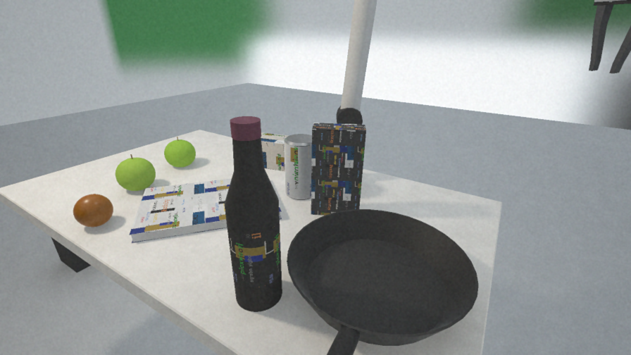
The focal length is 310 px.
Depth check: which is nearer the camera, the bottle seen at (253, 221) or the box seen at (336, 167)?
the bottle
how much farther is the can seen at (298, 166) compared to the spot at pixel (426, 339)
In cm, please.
24.8 cm
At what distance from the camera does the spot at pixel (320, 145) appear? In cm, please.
52.5 cm
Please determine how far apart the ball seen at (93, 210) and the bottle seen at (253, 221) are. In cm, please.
35.1 cm
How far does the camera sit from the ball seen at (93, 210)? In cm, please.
51.0 cm
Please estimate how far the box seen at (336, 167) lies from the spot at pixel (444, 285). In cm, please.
24.4 cm
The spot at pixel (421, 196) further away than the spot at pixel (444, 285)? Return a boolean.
true
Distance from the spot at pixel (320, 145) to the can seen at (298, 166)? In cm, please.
9.0 cm
